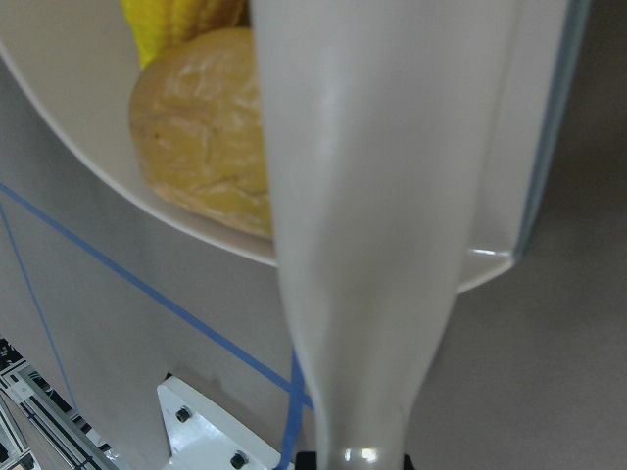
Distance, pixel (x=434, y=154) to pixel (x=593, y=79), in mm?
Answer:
About 43 mm.
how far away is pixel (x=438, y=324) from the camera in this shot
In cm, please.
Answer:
About 14.4 cm.
